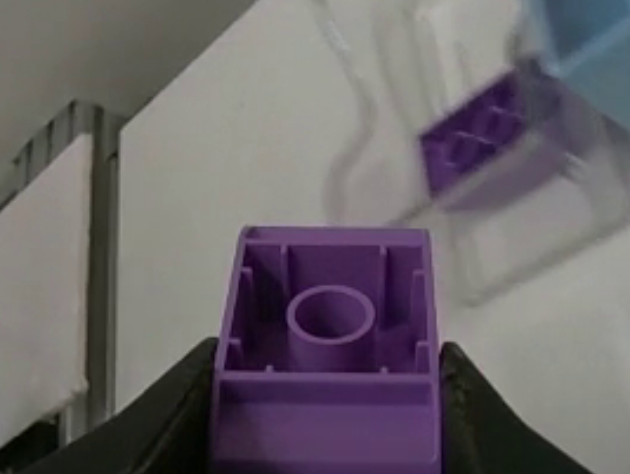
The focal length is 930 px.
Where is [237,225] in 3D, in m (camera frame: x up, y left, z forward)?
(0.006, 0.038, 0.459)

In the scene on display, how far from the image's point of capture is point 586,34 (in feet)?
0.877

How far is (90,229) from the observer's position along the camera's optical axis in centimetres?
59.5

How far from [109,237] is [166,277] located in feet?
0.313

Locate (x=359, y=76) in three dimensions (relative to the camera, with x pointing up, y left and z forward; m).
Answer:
(0.073, -0.021, 0.425)

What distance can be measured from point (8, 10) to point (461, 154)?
370 mm

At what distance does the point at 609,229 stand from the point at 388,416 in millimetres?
190

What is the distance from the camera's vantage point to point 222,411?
12.8 cm

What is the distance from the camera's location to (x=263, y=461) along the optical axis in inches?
4.76

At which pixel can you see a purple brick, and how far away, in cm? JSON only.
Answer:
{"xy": [324, 324], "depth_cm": 14.8}

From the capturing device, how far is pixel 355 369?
13.9 centimetres

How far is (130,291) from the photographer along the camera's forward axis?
519 millimetres

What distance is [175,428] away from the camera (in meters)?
0.108

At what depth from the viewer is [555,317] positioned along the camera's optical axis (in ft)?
0.979

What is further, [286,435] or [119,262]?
[119,262]

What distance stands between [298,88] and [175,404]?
0.357 metres

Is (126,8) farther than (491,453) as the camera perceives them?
Yes

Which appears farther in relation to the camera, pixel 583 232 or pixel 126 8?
pixel 126 8

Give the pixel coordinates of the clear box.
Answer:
(395, 60)
